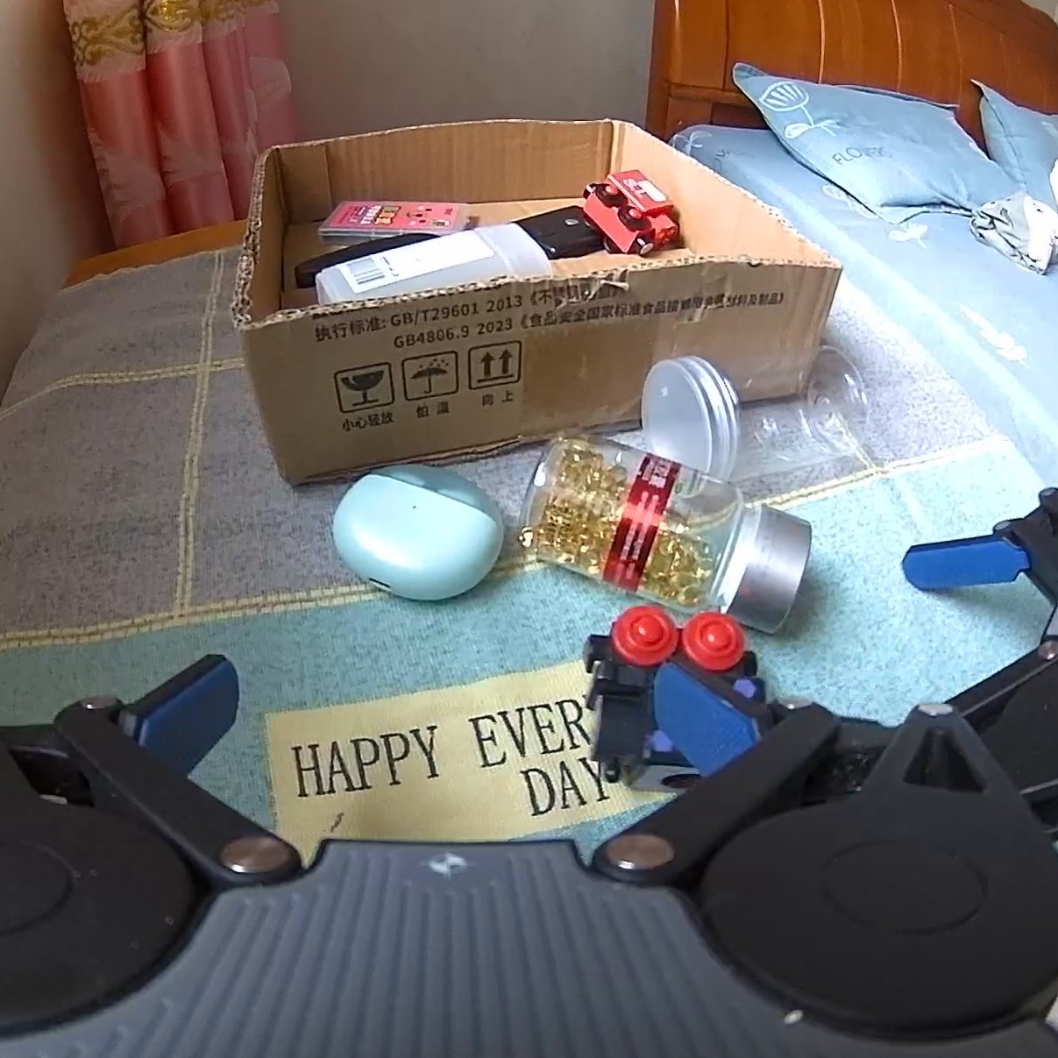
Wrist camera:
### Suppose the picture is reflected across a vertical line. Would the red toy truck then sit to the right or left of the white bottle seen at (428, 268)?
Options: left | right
left

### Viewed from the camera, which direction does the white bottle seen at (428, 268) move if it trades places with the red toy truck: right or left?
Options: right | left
right

